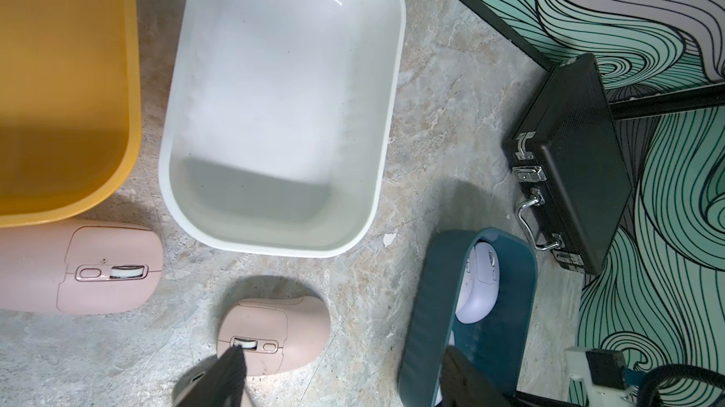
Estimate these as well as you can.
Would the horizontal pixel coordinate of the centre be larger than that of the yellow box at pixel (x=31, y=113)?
yes
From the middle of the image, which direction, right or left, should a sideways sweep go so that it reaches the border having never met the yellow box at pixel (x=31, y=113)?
right
